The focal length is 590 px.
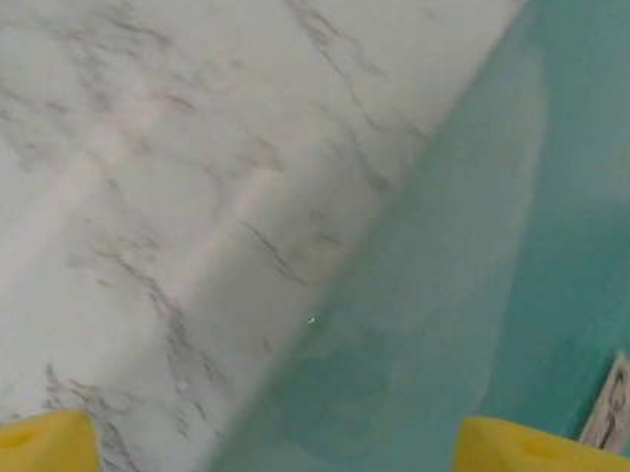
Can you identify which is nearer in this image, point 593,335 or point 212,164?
point 212,164

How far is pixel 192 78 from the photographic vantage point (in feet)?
0.932

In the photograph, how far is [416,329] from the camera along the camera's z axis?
301mm

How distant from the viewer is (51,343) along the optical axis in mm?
241

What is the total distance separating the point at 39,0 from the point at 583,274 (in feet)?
1.050

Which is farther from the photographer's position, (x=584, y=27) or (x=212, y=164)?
(x=584, y=27)

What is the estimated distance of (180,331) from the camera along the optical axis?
261 millimetres

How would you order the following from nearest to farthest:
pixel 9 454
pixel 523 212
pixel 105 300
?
pixel 9 454 → pixel 105 300 → pixel 523 212

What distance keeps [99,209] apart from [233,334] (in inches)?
3.30

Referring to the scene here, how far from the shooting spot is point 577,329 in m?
0.335

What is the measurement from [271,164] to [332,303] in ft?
0.245

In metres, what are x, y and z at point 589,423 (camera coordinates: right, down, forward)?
(0.150, 0.103, 0.325)

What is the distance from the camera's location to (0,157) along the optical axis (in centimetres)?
24.7

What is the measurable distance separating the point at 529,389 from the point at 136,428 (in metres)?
0.206

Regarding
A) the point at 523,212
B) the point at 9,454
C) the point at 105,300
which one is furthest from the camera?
the point at 523,212

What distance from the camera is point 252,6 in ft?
0.992

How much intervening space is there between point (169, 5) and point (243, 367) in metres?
0.180

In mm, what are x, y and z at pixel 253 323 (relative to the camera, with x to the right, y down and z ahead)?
(-29, 42, 273)

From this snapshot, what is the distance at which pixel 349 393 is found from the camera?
0.283 meters

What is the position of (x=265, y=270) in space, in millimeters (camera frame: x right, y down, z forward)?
(-24, 17, 280)

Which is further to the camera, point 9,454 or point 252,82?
point 252,82

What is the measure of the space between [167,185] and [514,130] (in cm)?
20.1

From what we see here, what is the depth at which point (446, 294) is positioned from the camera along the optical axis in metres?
0.311
